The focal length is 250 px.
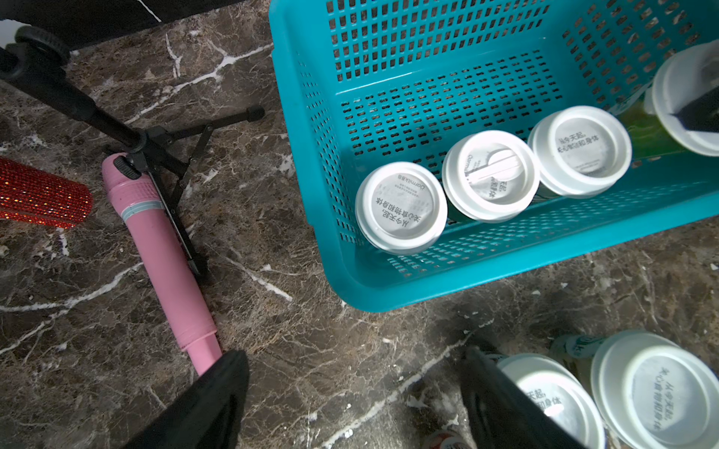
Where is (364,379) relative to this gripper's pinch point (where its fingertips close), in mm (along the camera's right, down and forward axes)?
(10, 95, 146)

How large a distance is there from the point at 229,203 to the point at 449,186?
0.233 meters

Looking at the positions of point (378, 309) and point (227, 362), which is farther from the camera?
point (378, 309)

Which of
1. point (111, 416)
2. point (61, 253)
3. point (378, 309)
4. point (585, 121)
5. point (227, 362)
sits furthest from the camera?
point (61, 253)

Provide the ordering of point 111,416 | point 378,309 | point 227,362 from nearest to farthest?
point 227,362 < point 378,309 < point 111,416

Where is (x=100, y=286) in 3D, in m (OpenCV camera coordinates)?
(-0.272, 0.070, 0.271)

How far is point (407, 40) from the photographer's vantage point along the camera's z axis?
275 mm

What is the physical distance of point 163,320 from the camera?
0.856 feet

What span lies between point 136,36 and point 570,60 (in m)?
0.556

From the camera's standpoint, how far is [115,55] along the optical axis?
13.27 inches

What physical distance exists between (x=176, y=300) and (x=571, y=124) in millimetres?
376

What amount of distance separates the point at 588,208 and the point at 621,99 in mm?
147

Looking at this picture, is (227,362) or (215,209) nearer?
(227,362)

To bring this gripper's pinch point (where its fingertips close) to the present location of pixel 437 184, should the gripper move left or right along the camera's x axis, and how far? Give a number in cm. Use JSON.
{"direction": "right", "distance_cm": 6.4}

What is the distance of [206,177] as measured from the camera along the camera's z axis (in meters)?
0.294

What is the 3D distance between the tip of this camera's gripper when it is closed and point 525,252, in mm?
129

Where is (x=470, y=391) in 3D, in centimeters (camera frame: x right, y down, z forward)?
(4.1, 5.6, 8.7)

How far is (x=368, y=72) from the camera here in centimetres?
29.5

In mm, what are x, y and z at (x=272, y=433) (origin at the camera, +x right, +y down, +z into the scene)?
(-76, 189, 235)

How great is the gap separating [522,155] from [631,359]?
147 mm

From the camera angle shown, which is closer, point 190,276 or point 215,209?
point 190,276

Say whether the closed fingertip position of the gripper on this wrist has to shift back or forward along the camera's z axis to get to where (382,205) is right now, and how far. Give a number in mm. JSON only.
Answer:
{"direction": "forward", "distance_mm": 109}

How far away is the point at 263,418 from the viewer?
0.780 ft

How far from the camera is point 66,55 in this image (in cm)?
16.1

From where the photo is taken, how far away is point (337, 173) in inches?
9.45

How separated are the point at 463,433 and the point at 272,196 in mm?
288

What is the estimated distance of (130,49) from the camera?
1.109 feet
